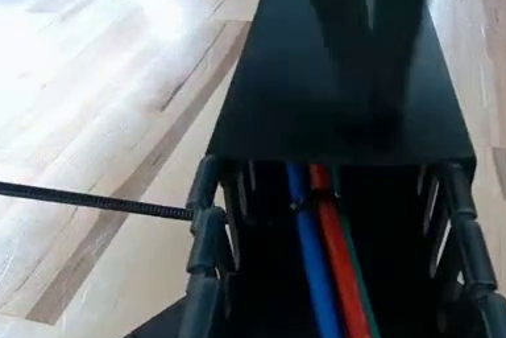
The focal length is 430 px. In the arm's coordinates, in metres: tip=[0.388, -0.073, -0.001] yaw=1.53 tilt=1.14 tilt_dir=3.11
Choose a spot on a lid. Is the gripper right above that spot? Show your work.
Lid: pixel (327, 91)
Where the gripper would land: (331, 300)
Error right in the image: about -0.001 m
Error up in the image: about 0.027 m
Image right, in the arm's axes = (cos(yaw), sin(yaw)) = (cos(1.53), sin(1.53)) = (0.041, 0.999)
Image up, in the arm's axes = (-sin(yaw), cos(yaw)) = (-0.999, 0.041)
Move = error right * image right + error up * image up = -0.001 * (0.041, 0.999) + 0.027 * (-0.999, 0.041) = (-0.027, 0.000) m
New position = tip + move = (0.388, -0.073) + (-0.027, 0.000) = (0.361, -0.073) m
Distance to move = sqrt((-0.027)^2 + 0.000^2) = 0.027 m
Lined up (within 0.02 m)? 0.027 >= 0.02, so no
